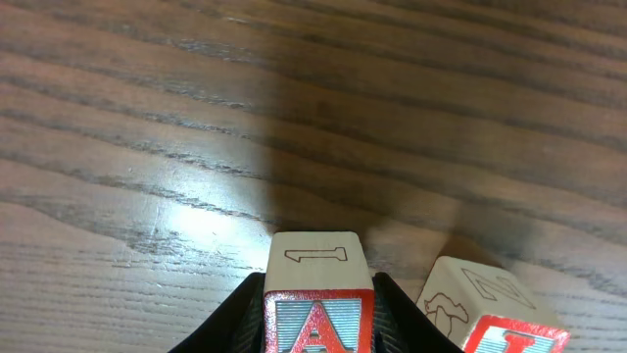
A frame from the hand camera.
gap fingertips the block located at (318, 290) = 1.5 cm
